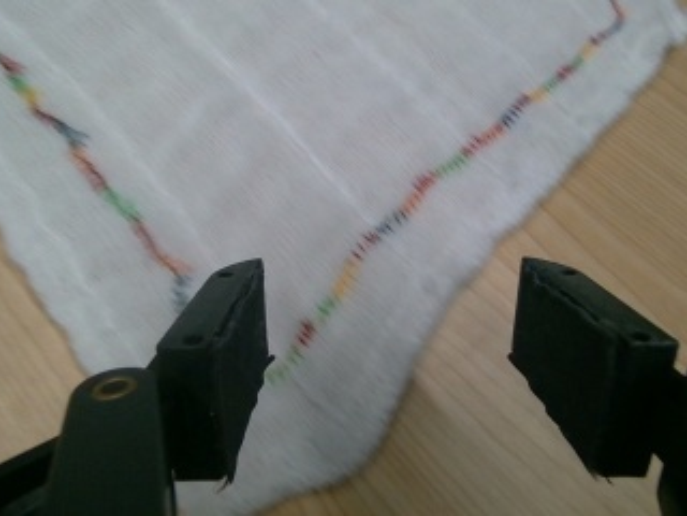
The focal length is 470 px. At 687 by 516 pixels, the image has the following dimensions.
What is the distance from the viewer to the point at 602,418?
7.0 centimetres

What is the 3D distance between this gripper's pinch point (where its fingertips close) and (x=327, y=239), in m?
0.038

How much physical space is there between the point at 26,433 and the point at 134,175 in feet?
0.251

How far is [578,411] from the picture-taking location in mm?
76

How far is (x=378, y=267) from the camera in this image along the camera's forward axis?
0.143 m

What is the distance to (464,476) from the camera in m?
0.121

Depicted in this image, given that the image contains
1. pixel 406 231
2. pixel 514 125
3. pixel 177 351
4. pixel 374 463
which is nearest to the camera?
pixel 177 351

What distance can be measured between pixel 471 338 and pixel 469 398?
0.017m

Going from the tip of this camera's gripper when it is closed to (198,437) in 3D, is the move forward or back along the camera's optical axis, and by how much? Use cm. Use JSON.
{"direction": "back", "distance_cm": 4.4}

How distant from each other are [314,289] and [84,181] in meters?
0.078

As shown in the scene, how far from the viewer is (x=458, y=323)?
138 millimetres

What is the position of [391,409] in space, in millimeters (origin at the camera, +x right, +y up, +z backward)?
(13, -41, -125)

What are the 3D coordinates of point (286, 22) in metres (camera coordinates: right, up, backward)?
(-0.022, 0.093, -0.183)

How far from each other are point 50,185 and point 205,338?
106 millimetres

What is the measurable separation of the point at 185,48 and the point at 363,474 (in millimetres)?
155

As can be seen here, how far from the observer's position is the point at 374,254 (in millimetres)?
144

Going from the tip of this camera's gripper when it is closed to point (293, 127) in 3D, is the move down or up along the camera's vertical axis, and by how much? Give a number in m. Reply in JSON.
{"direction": "up", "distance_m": 0.051}

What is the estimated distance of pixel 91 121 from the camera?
0.501 ft

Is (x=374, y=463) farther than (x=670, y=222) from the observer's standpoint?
No

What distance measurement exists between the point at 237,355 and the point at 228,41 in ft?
0.463

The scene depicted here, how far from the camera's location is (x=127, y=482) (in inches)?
1.88

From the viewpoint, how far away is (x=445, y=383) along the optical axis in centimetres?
13.0

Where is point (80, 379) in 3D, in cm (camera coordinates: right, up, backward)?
(-6.7, -3.1, -11.9)

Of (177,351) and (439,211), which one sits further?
(439,211)

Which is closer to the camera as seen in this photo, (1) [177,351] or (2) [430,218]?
(1) [177,351]

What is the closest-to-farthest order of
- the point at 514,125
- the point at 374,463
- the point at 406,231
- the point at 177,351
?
the point at 177,351 < the point at 374,463 < the point at 406,231 < the point at 514,125

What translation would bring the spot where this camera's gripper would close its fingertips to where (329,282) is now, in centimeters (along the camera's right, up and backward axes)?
(-1.5, -0.1, -2.6)
